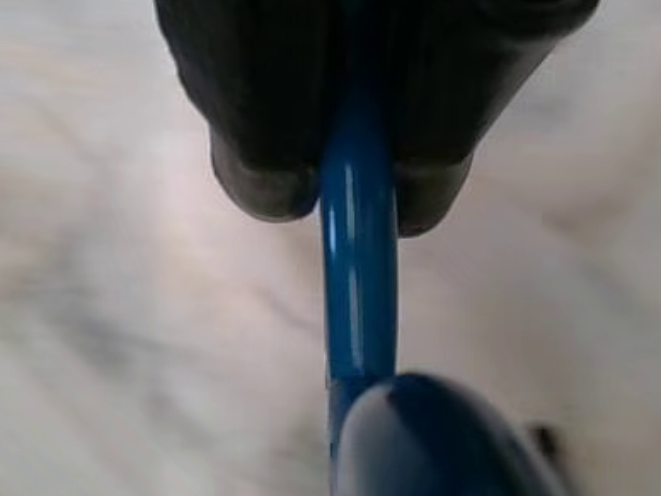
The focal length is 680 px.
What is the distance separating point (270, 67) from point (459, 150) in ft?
0.08

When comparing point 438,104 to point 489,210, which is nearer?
point 438,104

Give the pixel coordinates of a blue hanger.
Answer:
[360,316]

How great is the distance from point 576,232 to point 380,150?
0.55 metres

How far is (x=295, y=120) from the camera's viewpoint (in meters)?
0.07

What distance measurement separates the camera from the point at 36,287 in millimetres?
610

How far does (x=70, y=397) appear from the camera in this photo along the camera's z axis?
0.61 metres

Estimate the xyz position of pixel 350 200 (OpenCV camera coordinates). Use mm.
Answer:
(2, -5, 77)

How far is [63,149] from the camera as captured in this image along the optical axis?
1.978 feet

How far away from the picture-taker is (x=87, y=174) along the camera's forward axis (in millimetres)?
601

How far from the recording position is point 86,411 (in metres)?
0.61

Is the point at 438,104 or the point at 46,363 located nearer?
the point at 438,104

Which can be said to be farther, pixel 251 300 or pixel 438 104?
pixel 251 300

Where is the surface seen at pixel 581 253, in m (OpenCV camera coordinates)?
(0.215, 0.004, 0.583)

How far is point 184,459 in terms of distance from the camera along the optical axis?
607mm

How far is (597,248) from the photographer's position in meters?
0.58

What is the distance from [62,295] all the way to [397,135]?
1.937 feet

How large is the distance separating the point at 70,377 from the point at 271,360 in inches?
7.27
